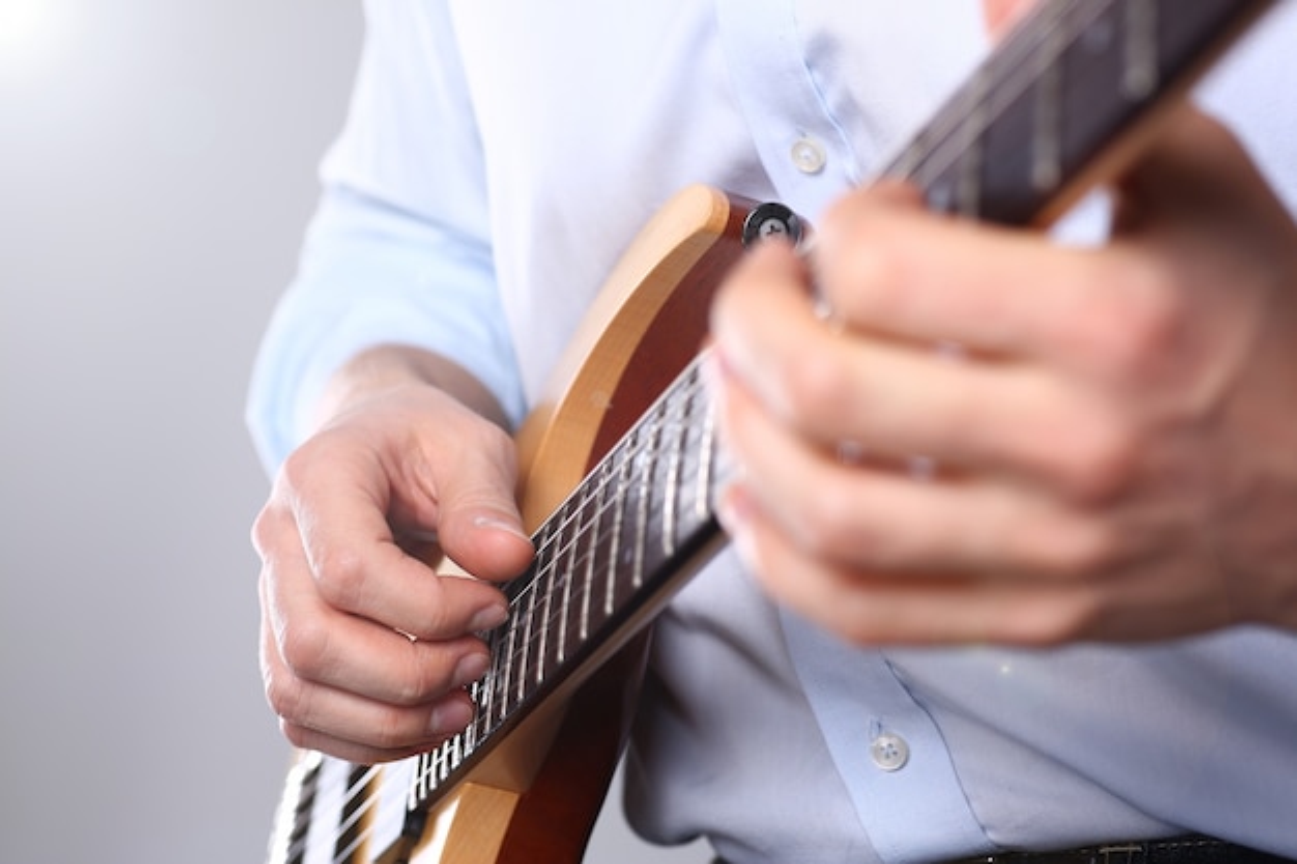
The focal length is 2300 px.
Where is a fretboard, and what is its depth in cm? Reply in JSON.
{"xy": [599, 560], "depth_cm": 77.1}
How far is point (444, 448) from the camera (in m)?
0.937
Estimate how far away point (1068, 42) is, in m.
0.554
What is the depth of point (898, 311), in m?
0.549
